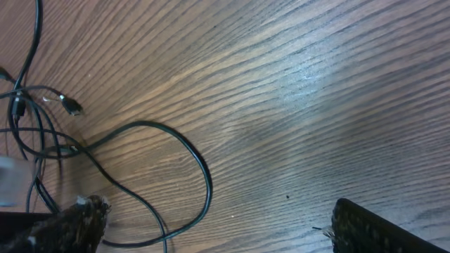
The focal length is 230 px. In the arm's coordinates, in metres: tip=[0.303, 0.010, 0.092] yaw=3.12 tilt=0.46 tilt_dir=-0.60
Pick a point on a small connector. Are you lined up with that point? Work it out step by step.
Small connector: at (72, 106)
Spot straight below the gripper: (271, 146)
Gap right in the image ≈ -0.243 m
Gap up in the image ≈ 0.023 m
Image right, in the arm's axes = (cos(yaw), sin(yaw)) = (cos(3.12), sin(3.12)) = (-1.000, 0.022)
Image up, in the arm's axes = (-sin(yaw), cos(yaw)) = (-0.022, -1.000)
Move = gap right × image right + gap up × image up = -0.243 × (-1.000, 0.022) + 0.023 × (-0.022, -1.000) = (0.242, -0.028) m
Goal = tip + move = (0.303, 0.010) + (0.242, -0.028) = (0.545, -0.018) m
Distance to move = √(0.242² + (-0.028)²) = 0.244 m
Lined up (within 0.02 m)? 0.244 ≥ 0.02, so no
